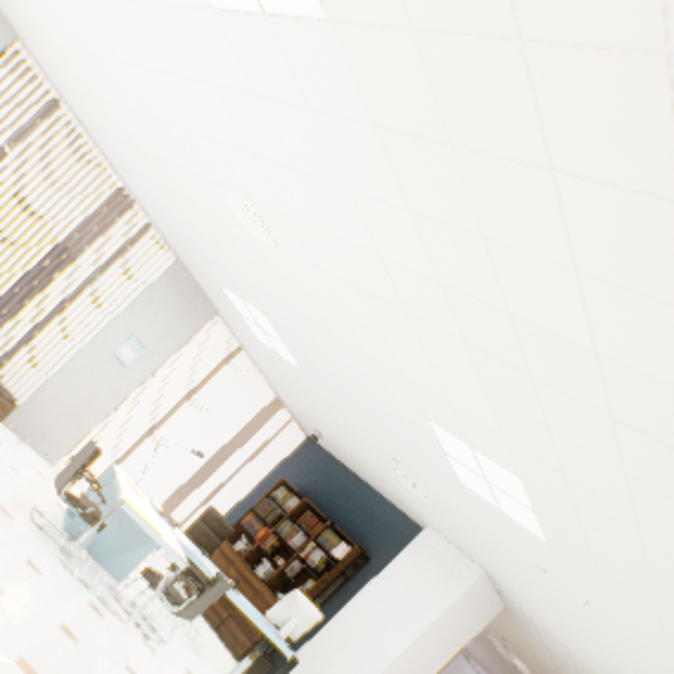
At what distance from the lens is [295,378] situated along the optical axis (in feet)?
30.9

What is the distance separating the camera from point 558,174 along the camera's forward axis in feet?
9.64

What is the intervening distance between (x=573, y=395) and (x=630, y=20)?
7.06ft

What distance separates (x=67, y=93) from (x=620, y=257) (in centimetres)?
643

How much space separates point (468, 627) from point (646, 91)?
817cm

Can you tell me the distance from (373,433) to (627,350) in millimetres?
5015

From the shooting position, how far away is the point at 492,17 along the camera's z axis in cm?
265

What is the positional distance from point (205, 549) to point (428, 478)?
126 inches

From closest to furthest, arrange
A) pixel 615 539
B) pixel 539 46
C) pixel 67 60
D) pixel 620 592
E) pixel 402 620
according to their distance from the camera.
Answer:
pixel 539 46 → pixel 615 539 → pixel 620 592 → pixel 67 60 → pixel 402 620

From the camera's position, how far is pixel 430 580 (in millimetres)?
9154

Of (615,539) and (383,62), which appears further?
(615,539)

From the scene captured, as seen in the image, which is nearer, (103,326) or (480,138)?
(480,138)

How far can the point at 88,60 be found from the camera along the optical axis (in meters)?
6.36

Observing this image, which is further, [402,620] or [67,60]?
[402,620]

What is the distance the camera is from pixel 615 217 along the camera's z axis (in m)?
2.87

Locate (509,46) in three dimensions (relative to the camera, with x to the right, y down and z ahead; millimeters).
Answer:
(515, -890, 2683)

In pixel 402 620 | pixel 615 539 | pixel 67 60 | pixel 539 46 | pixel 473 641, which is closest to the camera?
pixel 539 46

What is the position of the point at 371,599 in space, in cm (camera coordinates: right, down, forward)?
(41, 329, 925)

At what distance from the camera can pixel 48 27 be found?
21.5 ft

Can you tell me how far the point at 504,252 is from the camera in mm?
3593

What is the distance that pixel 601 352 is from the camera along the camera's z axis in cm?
357

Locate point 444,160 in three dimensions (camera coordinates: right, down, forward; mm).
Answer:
(420, -706, 3426)

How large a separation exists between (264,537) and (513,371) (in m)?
6.93
